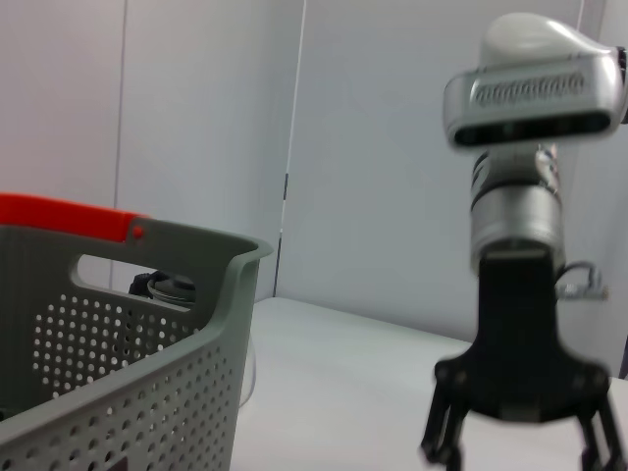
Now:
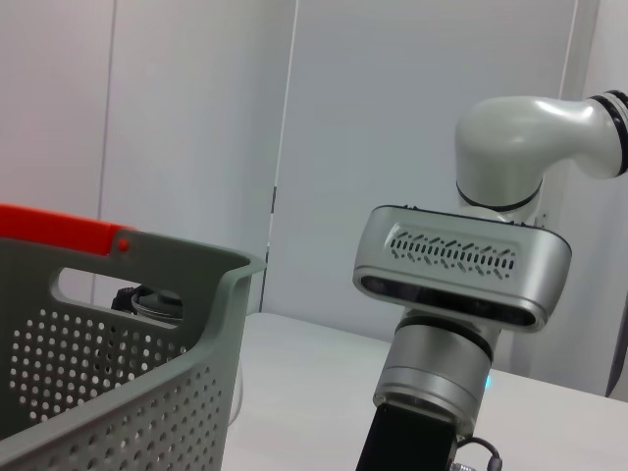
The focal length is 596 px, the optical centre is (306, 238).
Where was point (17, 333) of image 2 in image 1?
[39, 317]
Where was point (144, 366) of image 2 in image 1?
[160, 347]
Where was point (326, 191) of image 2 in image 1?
[337, 177]
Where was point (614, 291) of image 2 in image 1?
out of view
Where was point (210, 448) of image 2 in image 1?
[222, 423]
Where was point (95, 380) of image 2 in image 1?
[114, 361]
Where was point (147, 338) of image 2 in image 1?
[162, 320]
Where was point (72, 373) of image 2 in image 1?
[92, 354]
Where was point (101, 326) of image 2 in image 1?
[119, 310]
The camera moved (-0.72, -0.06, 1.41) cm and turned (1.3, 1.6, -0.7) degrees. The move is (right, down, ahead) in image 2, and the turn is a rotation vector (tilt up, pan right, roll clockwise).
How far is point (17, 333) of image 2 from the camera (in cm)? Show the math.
In image 1: (39, 317)
Lens distortion: small
Corrected for the turn = (39, 317) rotated by (-1.3, -1.6, 0.7) degrees = (17, 329)
Disparity in y = 329 − 333 = -4 px, too small to triangulate
Depth ≈ 45.4 cm
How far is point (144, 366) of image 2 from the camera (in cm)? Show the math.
In image 1: (160, 347)
Lens distortion: small
Corrected for the turn = (160, 347) rotated by (-1.3, -1.6, 0.7) degrees = (140, 360)
Disparity in y = 360 − 366 = -6 px, too small to triangulate
Depth ≈ 42.6 cm
